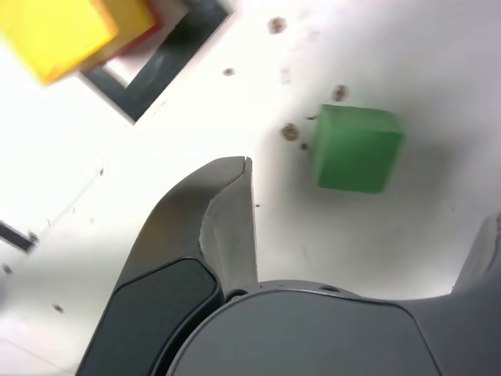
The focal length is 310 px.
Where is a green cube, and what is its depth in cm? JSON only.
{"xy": [355, 147], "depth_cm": 16.8}
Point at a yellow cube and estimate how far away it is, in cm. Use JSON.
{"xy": [63, 30], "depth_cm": 10.8}
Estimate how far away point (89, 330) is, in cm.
35.1
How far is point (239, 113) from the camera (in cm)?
20.3
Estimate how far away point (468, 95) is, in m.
0.18
